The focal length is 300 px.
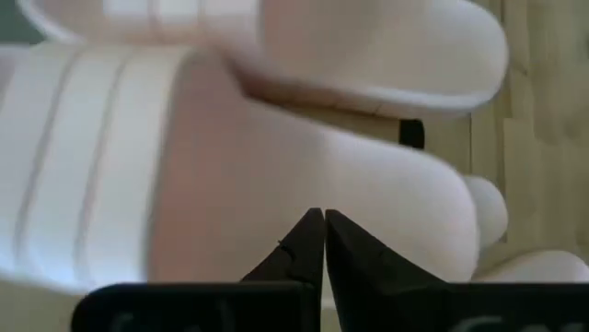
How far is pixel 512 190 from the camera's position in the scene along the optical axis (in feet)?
1.226

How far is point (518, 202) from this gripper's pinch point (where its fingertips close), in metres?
0.373

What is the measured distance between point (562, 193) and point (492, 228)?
0.146 metres

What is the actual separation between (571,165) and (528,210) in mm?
101

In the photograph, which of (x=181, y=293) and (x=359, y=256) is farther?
(x=359, y=256)

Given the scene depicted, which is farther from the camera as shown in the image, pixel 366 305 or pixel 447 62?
pixel 447 62

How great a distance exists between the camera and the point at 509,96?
0.421 metres

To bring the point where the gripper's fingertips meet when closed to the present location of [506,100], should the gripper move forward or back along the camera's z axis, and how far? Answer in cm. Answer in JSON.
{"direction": "forward", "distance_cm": 30.9}

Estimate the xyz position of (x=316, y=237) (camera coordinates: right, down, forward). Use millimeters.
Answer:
(5, 18, 80)

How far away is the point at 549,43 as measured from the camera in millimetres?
461

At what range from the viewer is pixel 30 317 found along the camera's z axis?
0.269 metres

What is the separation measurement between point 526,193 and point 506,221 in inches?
3.32

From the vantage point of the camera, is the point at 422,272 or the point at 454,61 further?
the point at 454,61

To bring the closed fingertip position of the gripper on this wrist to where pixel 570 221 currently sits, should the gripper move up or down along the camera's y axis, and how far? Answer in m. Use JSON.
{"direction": "down", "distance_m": 0.046}

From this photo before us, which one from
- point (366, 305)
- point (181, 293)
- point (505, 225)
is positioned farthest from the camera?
point (505, 225)

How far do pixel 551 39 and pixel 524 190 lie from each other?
0.272 metres

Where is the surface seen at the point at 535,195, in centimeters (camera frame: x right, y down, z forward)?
(30.2, 3.2, 37.4)

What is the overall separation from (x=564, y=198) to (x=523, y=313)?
1.527ft

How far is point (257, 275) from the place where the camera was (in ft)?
0.200

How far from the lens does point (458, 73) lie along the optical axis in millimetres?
187

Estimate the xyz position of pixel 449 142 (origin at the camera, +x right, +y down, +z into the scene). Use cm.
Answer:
(19.9, -3.5, 38.8)

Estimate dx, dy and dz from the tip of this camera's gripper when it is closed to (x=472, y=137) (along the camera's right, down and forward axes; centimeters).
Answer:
(22.3, -6.1, 28.4)

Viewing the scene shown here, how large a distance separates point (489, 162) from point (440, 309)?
41.8 cm

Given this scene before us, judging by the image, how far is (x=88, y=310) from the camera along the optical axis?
3.5 cm

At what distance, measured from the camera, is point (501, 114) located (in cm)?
41.0

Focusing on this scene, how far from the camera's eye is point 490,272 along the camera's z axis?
33.5 centimetres

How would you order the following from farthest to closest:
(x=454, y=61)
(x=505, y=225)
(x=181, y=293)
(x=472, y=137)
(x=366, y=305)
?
(x=472, y=137)
(x=505, y=225)
(x=454, y=61)
(x=366, y=305)
(x=181, y=293)
